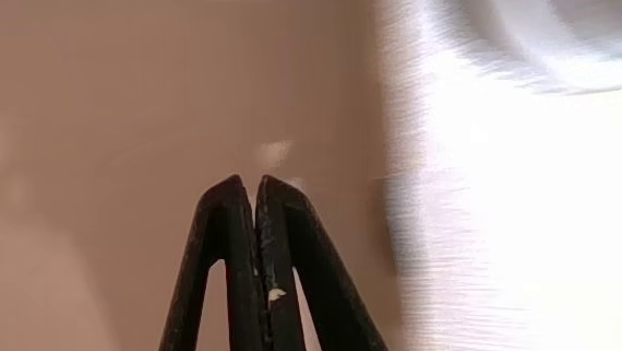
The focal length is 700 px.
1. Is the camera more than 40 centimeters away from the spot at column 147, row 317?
Nope
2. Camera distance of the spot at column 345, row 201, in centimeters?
Around 29.2 centimeters
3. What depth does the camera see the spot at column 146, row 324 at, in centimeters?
Around 31.6 centimeters
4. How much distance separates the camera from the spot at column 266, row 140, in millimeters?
Around 288 millimeters
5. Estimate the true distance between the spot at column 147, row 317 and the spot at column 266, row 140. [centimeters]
Around 10.1 centimeters
